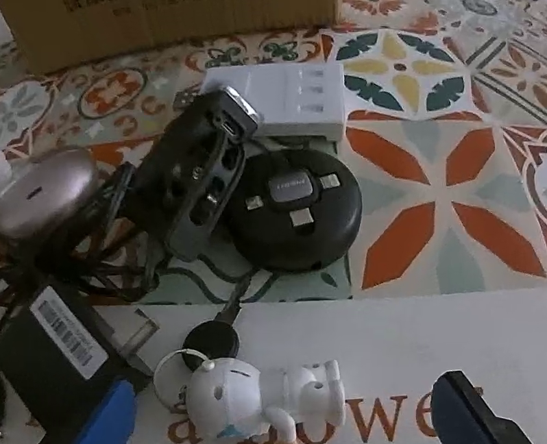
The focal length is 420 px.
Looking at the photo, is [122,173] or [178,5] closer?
[122,173]

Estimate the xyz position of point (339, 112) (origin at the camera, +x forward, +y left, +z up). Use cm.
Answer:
(19.7, -3.1, 5.3)

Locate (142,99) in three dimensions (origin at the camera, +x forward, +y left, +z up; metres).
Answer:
(0.247, 0.081, 0.078)

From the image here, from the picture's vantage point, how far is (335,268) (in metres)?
0.169

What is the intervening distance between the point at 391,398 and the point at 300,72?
0.166 metres

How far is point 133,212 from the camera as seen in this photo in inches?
6.27

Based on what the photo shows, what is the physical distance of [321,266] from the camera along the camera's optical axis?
159 mm

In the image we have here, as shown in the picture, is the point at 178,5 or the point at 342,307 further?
the point at 178,5

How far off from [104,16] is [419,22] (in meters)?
0.221

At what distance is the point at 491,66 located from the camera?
240mm

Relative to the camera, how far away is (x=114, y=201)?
133mm

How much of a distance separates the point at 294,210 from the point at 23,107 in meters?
0.240

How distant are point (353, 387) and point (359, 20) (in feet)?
0.815

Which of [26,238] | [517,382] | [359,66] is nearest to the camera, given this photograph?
[517,382]

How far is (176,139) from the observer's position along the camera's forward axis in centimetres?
16.6

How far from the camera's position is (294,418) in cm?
12.2

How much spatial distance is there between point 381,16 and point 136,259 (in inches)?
9.54

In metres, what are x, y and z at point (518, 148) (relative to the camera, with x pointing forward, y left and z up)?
(0.198, -0.131, 0.042)

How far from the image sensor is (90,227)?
15.3 cm

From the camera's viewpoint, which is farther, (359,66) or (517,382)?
(359,66)

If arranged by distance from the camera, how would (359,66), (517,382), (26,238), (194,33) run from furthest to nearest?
(194,33), (359,66), (26,238), (517,382)

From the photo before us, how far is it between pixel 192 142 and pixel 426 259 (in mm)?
106

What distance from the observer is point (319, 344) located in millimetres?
152
